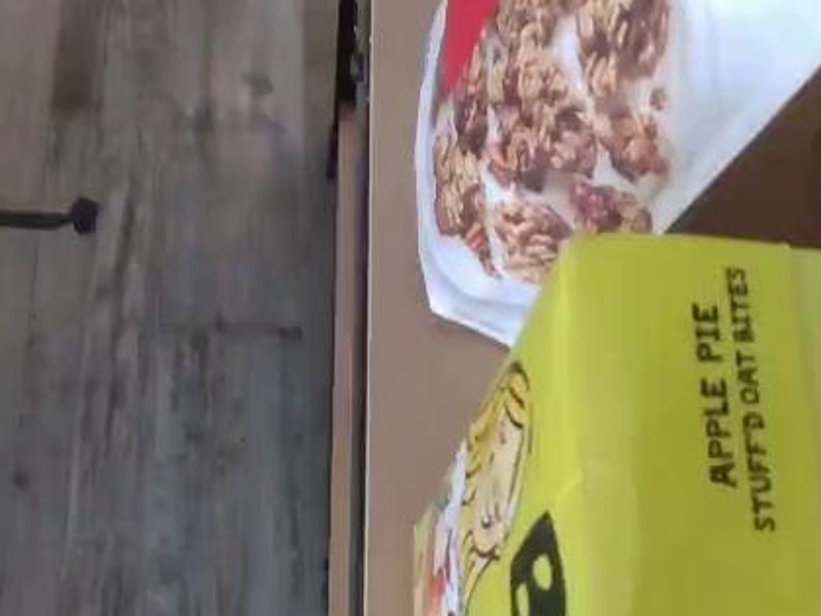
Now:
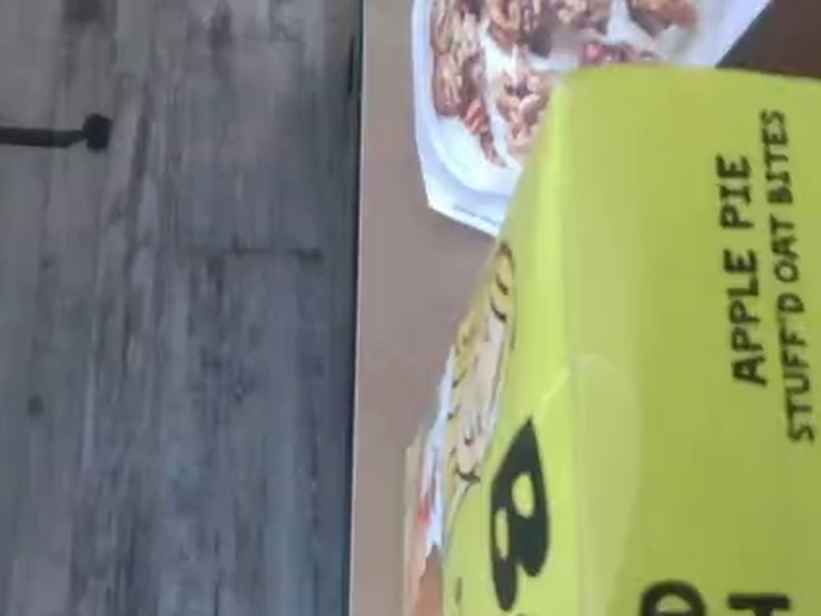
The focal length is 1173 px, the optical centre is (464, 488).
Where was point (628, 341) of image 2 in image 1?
[627, 451]
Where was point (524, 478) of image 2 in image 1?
[543, 558]
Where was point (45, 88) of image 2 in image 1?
[34, 172]
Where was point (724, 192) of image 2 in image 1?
[699, 333]
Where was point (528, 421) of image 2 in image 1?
[545, 513]
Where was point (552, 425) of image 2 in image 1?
[566, 517]
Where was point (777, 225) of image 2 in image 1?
[741, 359]
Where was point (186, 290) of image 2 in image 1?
[170, 365]
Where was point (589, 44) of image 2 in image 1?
[577, 185]
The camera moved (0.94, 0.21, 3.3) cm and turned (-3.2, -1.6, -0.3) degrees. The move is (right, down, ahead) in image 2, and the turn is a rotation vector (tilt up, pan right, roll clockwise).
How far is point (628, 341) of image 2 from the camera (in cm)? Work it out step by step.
In image 1: (627, 451)
Lens distortion: small
Without the rotation = (627, 451) rotated by (3.2, 1.6, 0.3) degrees = (662, 386)
Shift in y = 386 - 341 = 45 px
Pixels from centre = 386 - 488 = -102 px
Depth = (focal length * move down - pixels from centre * move ahead) / shift = (1173 * 0.21 - (-102) * 3.3) / 45 = (246.33 - (-336.6)) / 45 = 582.93 / 45 = 13.0 cm
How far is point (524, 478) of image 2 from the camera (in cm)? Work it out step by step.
In image 1: (543, 558)
Lens distortion: small
Without the rotation = (543, 558) rotated by (3.2, 1.6, 0.3) degrees = (576, 493)
Shift in x = 576 - 524 = 52 px
Pixels from centre = 576 - 464 = 112 px
Depth = (focal length * move right - pixels from centre * move ahead) / shift = (1173 * 0.94 - 112 * 3.3) / 52 = (1102.62 - 369.6) / 52 = 733.02 / 52 = 14.1 cm
